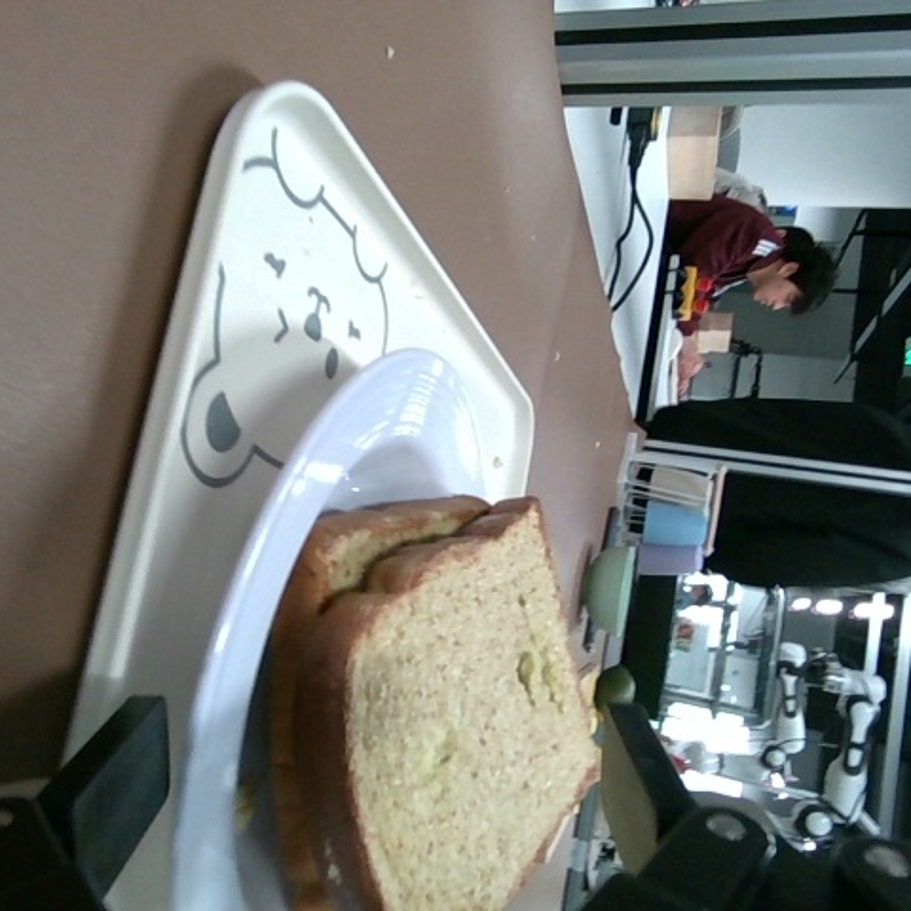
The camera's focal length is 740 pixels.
Laterally, the bread at (439, 706) lies away from the gripper tips by 11 millimetres right.
The estimated depth of the bread at (439, 706) from the camera is 212 millimetres.
